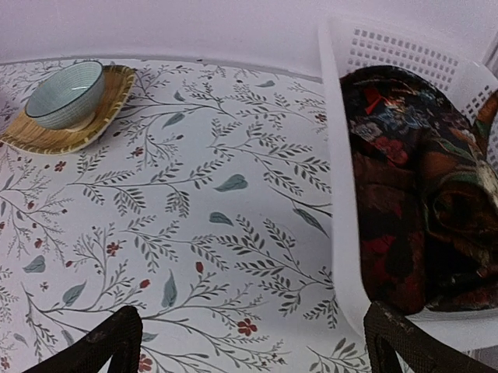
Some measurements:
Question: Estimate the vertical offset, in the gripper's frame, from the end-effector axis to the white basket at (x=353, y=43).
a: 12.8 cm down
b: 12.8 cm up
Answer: b

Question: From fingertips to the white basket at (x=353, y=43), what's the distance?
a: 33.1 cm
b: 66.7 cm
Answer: a

